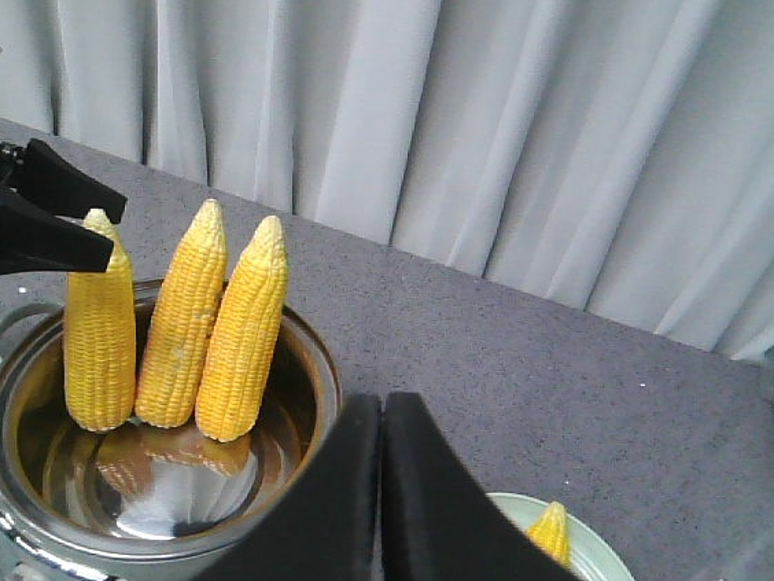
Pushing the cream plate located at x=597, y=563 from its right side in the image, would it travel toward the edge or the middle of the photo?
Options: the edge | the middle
the middle

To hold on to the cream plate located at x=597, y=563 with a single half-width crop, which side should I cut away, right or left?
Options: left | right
left

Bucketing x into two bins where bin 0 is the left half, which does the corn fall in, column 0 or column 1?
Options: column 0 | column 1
column 0

